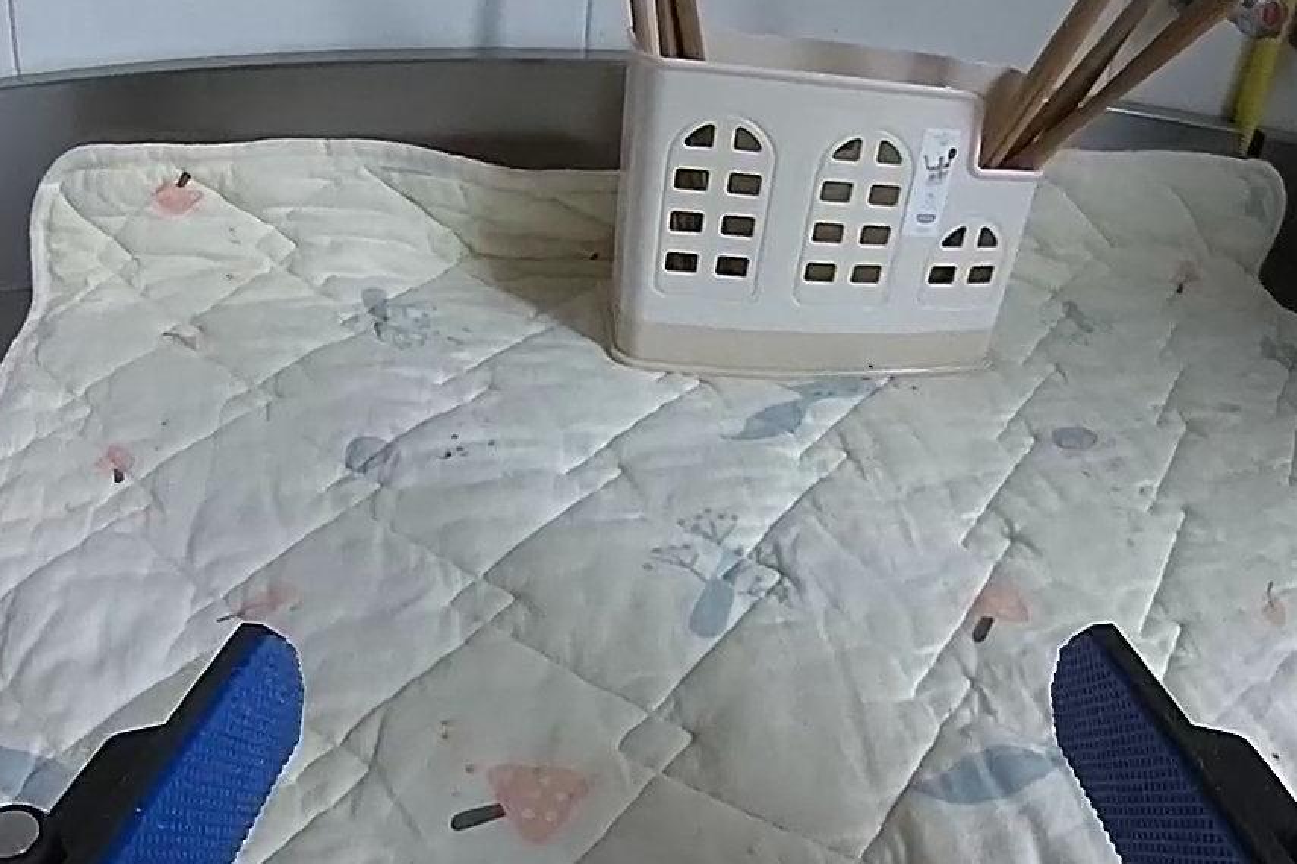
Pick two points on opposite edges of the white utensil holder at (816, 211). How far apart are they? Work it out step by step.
Physical size ≈ 15.7 cm
Opposite edges: (814, 374), (838, 44)
Apparent size = √((838 - 814)² + (374 - 44)²) = 331 px
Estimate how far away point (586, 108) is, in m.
0.475
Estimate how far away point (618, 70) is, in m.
0.472
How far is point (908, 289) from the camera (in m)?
0.424
